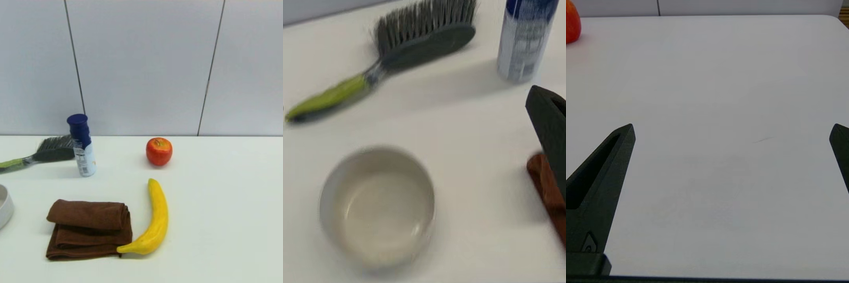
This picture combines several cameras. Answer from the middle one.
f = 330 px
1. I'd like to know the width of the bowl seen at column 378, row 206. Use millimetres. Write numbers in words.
one hundred thirteen millimetres
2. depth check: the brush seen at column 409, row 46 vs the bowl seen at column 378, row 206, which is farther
the brush
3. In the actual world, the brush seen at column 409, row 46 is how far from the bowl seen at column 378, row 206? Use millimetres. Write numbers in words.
two hundred four millimetres
